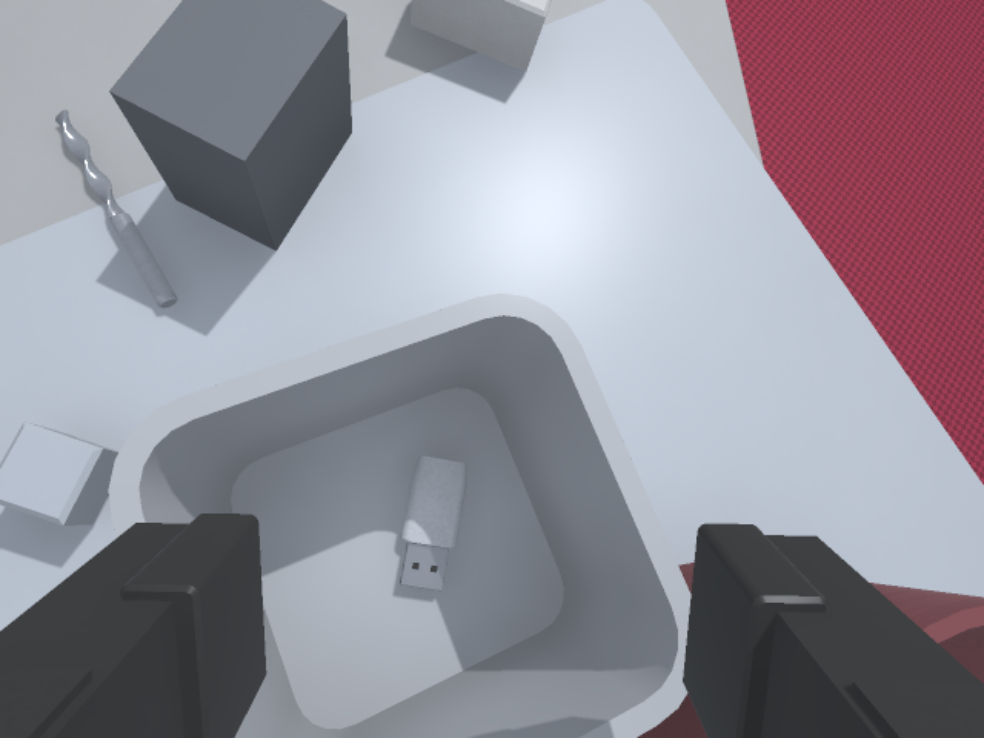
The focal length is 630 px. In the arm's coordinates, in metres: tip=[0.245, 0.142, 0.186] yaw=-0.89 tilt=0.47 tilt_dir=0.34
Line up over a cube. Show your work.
Cube: pixel (56, 475)
Where the gripper would land: (419, 556)
Error right in the image ≈ -0.092 m
Error up in the image ≈ 0.019 m
Image right, in the arm's axes = (cos(yaw), sin(yaw)) = (cos(-0.89), sin(-0.89)) = (0.629, -0.777)
Image up, in the arm's axes = (-sin(yaw), cos(yaw)) = (0.777, 0.629)
Move = error right · image right + error up · image up = -0.092 · (0.629, -0.777) + 0.019 · (0.777, 0.629) = (-0.043, 0.083) m
Target = tip + move = (0.245, 0.142) + (-0.043, 0.083) = (0.202, 0.225) m
Length of the move = √((-0.043)² + 0.083²) = 0.093 m
Already lined up (within 0.02 m)? 0.093 ≥ 0.02, so no
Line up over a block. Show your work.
Block: pixel (243, 108)
Where the gripper would land: (419, 556)
Error right in the image ≈ -0.052 m
Error up in the image ≈ 0.108 m
Image right, in the arm's axes = (cos(yaw), sin(yaw)) = (cos(-0.89), sin(-0.89)) = (0.629, -0.777)
Image up, in the arm's axes = (-sin(yaw), cos(yaw)) = (0.777, 0.629)
Move = error right · image right + error up · image up = -0.052 · (0.629, -0.777) + 0.108 · (0.777, 0.629) = (0.051, 0.108) m
Target = tip + move = (0.245, 0.142) + (0.051, 0.108) = (0.296, 0.250) m
Length of the move = √(0.051² + 0.108²) = 0.119 m
Already lined up (within 0.02 m)? 0.119 ≥ 0.02, so no
